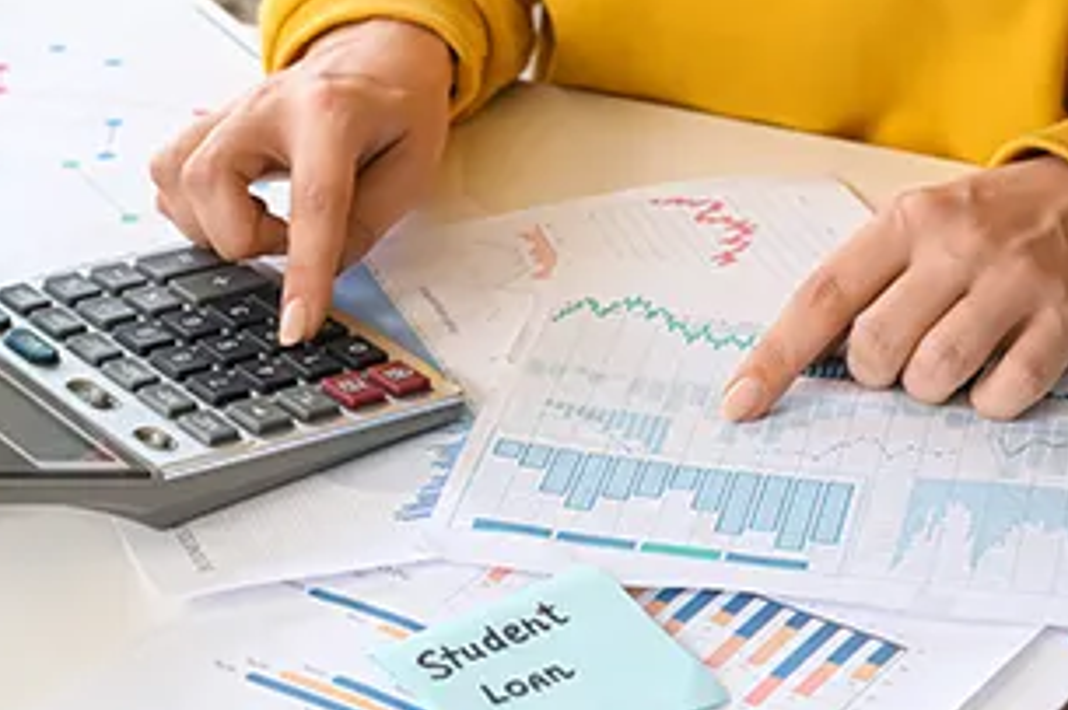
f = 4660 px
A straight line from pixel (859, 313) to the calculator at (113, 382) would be 0.24 metres long.
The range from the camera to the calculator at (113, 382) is 1.48 metres.
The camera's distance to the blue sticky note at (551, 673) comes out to 1.35 metres.
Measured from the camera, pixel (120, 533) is 1.43 metres away.
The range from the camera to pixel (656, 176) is 1.66 metres.
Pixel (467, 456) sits 1.47 metres from the camera.
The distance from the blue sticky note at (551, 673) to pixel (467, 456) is 0.13 metres.
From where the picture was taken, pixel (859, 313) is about 1.50 metres away.
